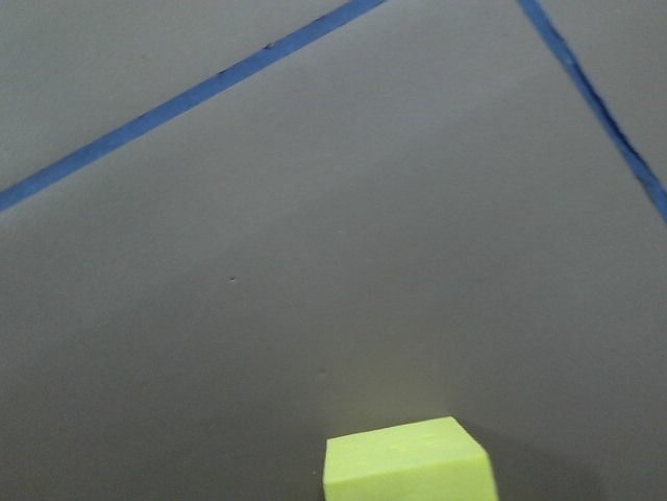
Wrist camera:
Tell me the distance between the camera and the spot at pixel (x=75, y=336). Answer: 0.25 m
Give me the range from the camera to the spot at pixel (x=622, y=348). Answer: 0.24 m
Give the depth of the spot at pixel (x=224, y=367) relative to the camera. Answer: 0.24 m
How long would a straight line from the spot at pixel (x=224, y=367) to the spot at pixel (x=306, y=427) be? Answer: 0.05 m
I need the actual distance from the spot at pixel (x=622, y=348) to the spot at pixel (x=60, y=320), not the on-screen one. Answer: 0.28 m
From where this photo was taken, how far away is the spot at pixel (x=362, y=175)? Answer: 0.25 m
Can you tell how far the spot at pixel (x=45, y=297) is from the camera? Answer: 0.25 m
